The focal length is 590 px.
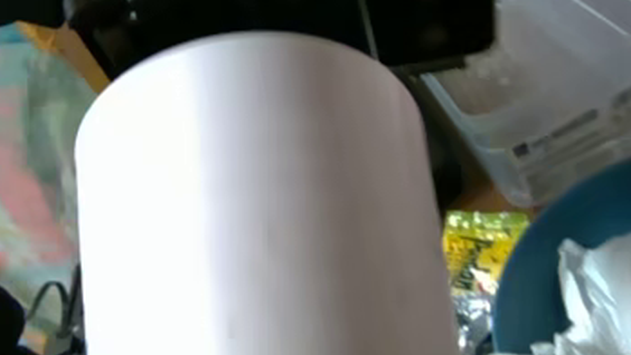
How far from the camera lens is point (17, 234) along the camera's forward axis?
1.10 m

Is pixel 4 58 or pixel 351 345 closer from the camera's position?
pixel 351 345

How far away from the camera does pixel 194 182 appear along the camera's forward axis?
0.312 feet

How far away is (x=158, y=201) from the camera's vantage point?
3.78 inches

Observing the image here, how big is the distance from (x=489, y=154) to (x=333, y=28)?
0.22 meters

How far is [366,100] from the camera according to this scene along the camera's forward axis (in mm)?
106

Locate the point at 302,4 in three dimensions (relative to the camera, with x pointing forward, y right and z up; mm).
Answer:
(174, -4, 50)

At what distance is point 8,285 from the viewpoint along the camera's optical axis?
1.16 meters

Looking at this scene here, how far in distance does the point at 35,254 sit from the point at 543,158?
3.399 feet

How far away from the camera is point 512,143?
36.8 cm

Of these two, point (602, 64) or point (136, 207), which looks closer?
point (136, 207)

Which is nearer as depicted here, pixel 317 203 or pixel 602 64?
pixel 317 203

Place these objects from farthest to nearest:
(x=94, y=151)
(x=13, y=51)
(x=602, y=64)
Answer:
(x=13, y=51) > (x=602, y=64) > (x=94, y=151)

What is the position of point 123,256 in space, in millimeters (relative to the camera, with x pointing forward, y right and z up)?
(97, -32, -13)

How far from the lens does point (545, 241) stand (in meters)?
0.34

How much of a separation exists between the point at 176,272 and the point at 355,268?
0.03 meters

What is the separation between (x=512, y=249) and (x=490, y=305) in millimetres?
39

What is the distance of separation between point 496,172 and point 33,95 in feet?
2.67

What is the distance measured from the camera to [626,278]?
12.15 inches

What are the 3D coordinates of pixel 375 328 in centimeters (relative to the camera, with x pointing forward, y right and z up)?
(9.0, 0.9, -2.3)

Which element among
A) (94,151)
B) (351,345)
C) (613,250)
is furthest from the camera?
(613,250)

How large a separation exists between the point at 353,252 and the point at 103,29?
4.49 inches

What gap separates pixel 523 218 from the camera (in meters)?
0.38
